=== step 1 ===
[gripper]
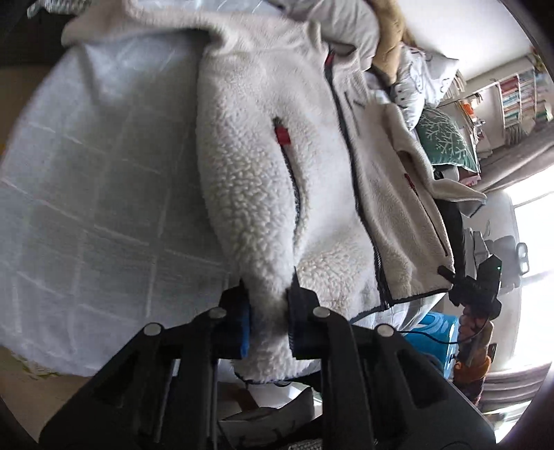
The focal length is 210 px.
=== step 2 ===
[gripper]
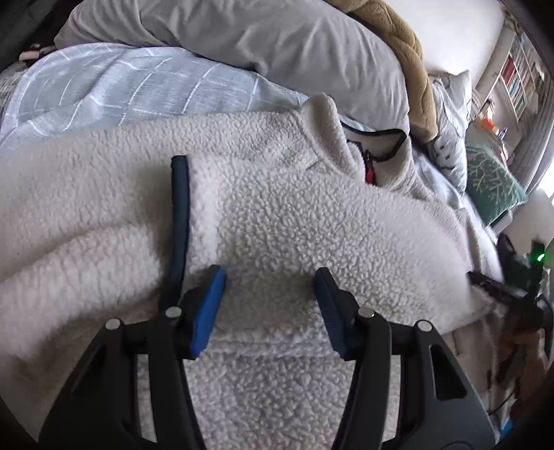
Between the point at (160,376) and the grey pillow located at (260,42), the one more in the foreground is the point at (160,376).
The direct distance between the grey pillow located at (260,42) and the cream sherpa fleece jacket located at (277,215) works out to 29 cm.
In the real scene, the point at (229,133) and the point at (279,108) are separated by 9 cm, point to point.
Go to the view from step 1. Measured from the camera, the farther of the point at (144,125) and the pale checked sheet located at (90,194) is the point at (144,125).
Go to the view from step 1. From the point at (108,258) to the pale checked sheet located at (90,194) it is 6 cm.
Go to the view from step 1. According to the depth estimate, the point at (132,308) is 14 cm from the camera.
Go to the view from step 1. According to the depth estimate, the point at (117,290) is 14 cm from the camera.
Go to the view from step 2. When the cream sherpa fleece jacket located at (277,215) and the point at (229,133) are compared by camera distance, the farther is the point at (229,133).
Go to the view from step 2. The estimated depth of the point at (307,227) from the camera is 13 cm.
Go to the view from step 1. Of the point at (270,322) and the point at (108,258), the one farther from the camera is the point at (108,258).
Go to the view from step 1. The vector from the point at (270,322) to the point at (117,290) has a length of 13 cm.
